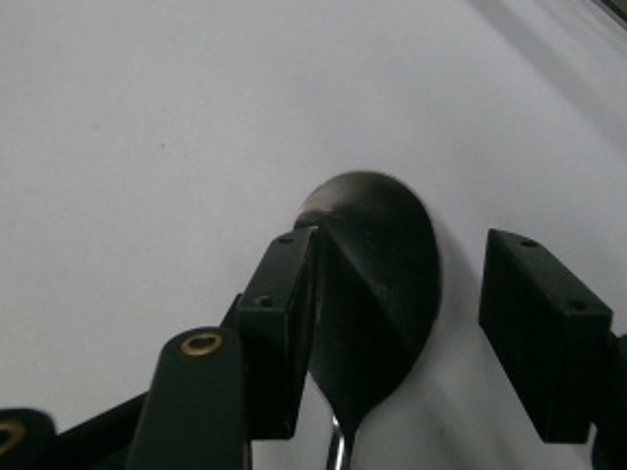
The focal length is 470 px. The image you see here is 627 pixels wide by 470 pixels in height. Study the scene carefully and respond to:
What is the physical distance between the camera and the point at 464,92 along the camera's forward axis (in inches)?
5.12

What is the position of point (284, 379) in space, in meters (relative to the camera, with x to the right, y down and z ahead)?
(-0.004, 0.020, 0.067)

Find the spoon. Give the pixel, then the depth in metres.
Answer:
[377,286], 0.088 metres

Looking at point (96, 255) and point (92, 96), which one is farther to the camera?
point (92, 96)

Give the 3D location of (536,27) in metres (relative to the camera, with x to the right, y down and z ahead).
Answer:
(0.067, -0.063, 0.136)

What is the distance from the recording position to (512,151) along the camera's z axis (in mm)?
121

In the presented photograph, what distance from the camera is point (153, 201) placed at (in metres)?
0.130

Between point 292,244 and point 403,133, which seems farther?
point 403,133

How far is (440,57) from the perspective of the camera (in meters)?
0.136

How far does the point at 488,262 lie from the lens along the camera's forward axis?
87 millimetres

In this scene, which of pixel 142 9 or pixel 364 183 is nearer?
pixel 364 183

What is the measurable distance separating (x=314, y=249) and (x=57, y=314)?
73 mm

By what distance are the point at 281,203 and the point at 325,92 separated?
37mm

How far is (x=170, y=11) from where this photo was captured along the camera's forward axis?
0.159m

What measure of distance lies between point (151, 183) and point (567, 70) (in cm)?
12.1

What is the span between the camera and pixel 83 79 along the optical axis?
15.2 cm

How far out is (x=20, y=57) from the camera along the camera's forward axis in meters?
0.159

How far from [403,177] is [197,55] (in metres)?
0.077
